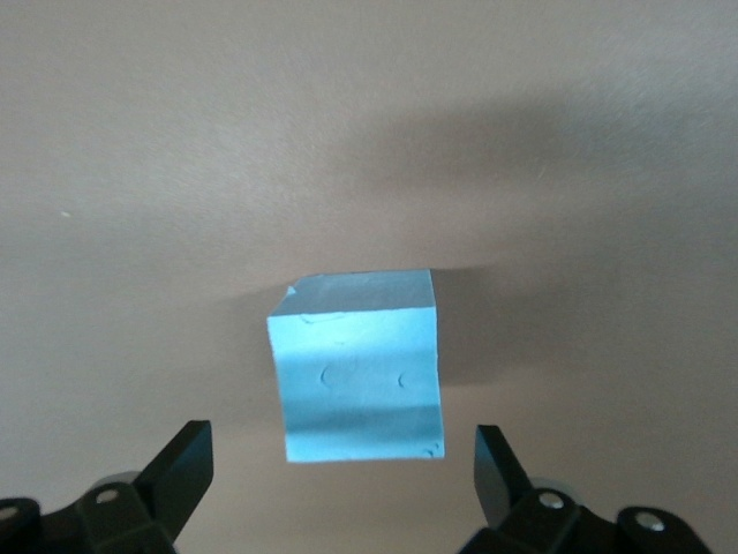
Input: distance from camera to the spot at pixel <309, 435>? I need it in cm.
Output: About 16 centimeters.
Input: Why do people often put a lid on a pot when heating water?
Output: A lid traps heat and steam, so the water boils sooner.
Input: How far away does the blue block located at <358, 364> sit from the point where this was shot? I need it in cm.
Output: About 15 centimeters.
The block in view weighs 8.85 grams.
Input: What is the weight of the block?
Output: 8.85 grams
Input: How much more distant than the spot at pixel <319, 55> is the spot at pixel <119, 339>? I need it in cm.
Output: About 4 centimeters.
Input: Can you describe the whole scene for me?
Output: A light blue block sits on a plain, greyish-beige surface, with soft shadows around it. Two black gripper fingers with metal screws reach in from the bottom corners, one on each side.
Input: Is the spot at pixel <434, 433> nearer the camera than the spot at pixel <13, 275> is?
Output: Yes.
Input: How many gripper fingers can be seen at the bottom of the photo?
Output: There are two gripper fingers.
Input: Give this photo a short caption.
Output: Blue block between black gripper fingers
